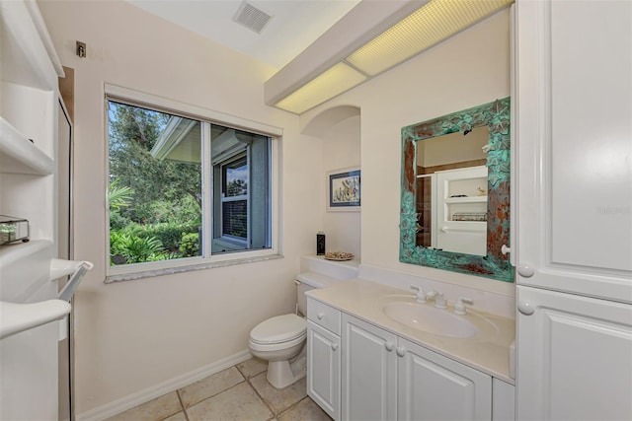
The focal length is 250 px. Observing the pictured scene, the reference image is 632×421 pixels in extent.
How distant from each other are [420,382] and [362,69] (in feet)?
6.34

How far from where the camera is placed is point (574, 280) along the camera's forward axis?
0.71m

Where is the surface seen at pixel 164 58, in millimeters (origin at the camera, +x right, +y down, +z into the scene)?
(-1121, -1125, 1813)

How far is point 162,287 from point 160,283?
3cm

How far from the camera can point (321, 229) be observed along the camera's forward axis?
2781 millimetres

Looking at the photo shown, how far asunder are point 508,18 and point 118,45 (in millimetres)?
2359

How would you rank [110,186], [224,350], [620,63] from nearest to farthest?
[620,63]
[110,186]
[224,350]

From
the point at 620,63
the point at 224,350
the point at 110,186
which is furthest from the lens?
the point at 224,350

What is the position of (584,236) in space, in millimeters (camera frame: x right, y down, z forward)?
(757, 73, 692)

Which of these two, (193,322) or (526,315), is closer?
(526,315)

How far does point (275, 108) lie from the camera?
243cm

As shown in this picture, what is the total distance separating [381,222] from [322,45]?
1334 millimetres

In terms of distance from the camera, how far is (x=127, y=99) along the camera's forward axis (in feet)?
5.52

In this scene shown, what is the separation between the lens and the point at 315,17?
68.4 inches

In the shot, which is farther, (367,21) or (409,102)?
(409,102)

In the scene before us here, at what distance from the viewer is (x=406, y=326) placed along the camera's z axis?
1192 mm

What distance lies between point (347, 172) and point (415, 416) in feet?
6.32

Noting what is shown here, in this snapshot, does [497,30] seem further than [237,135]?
No

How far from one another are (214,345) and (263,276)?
671mm

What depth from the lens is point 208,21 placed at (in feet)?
5.93

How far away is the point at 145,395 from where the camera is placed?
1722mm

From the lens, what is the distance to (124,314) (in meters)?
1.66

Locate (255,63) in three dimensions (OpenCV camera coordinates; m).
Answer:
(-0.56, -1.36, 2.27)
